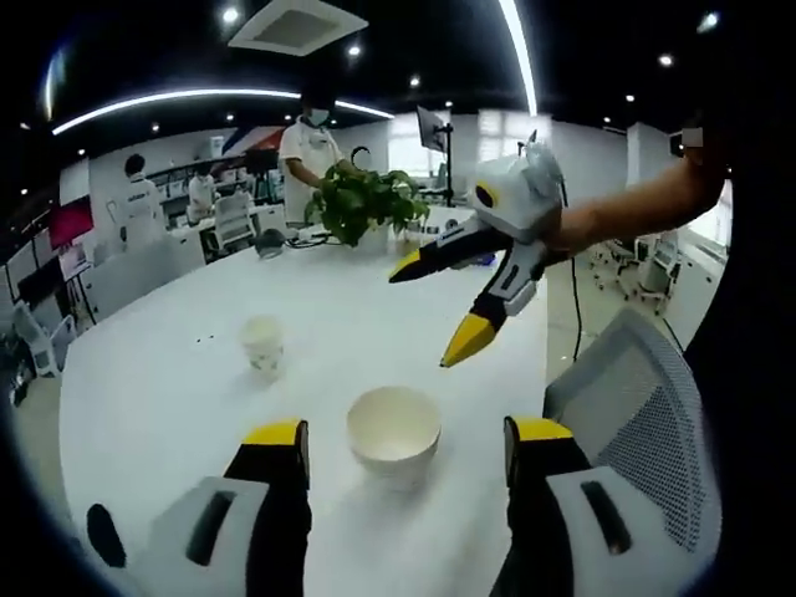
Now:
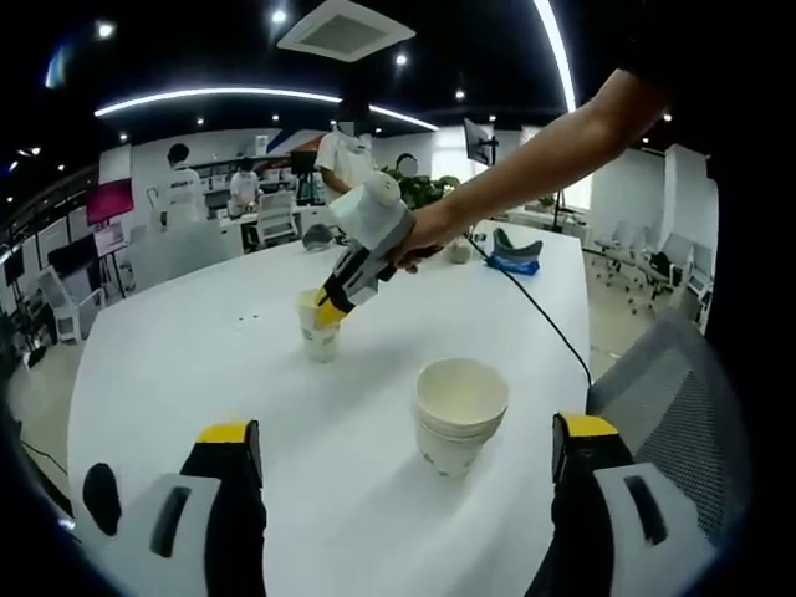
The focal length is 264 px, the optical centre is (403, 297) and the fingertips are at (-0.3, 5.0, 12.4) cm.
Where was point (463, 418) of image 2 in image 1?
[396, 446]
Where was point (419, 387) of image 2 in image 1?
[349, 419]
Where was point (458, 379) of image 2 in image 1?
[387, 410]
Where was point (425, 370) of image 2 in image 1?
[357, 400]
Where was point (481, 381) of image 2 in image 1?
[412, 409]
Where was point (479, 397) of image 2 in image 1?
[410, 426]
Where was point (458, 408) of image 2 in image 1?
[390, 437]
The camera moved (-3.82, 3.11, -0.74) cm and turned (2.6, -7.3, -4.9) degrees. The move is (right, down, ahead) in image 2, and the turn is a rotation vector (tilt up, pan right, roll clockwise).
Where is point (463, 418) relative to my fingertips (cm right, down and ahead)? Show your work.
Same point in image 1: (396, 446)
Lens distortion: too large to triangulate
Depth by eye ~ 18.3 cm
Right of the camera ~ 4.6 cm
Down from the camera ~ 9.2 cm
Offset = (right, down, depth) - fingertips = (4.6, 9.2, 18.3) - (-0.3, 5.0, 12.4) = (4.9, 4.2, 5.9) cm
Would the fingertips close on that exact spot? no
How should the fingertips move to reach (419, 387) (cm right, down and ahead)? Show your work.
Same point in image 1: (349, 419)
Lens distortion: too large to triangulate
Depth by eye ~ 19.4 cm
Right of the camera ~ 1.2 cm
Down from the camera ~ 6.9 cm
Offset = (right, down, depth) - fingertips = (1.2, 6.9, 19.4) - (-0.3, 5.0, 12.4) = (1.5, 1.9, 7.0) cm
Would the fingertips close on that exact spot? no
